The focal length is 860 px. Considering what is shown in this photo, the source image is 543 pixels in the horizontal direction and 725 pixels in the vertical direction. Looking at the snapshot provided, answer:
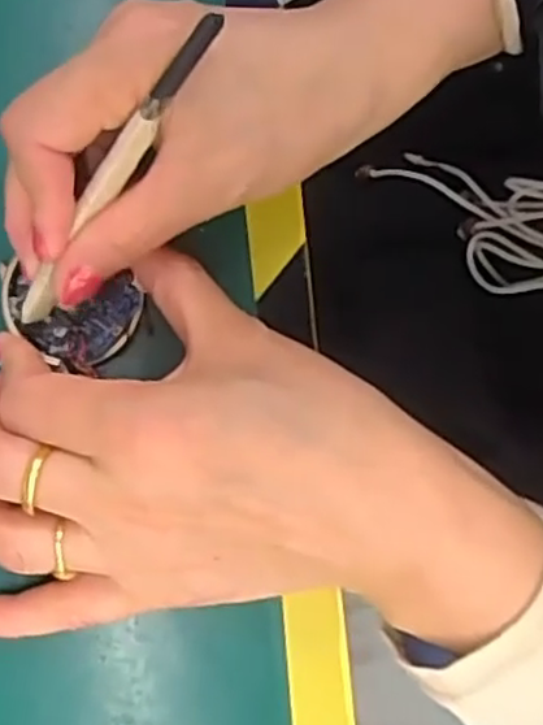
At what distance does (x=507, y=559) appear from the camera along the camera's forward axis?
0.24 meters

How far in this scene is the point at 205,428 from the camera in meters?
0.22

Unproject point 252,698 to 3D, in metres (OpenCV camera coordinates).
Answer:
(-0.008, 0.096, 0.271)

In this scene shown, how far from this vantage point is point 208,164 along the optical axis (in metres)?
0.23

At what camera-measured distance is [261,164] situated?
0.762 feet

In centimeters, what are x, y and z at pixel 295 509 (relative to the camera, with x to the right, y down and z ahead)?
(0.5, 3.6, 22.9)

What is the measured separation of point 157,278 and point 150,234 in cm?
2.2

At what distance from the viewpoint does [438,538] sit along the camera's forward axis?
9.27 inches

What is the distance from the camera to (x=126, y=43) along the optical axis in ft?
0.69

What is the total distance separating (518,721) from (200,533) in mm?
101

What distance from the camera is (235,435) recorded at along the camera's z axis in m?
0.22

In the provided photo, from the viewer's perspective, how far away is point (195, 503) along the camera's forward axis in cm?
22.5

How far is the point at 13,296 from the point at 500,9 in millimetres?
170

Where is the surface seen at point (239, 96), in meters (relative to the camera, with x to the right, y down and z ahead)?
(-0.009, -0.071, 0.224)

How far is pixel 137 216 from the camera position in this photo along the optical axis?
23.1 cm

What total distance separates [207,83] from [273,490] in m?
0.11
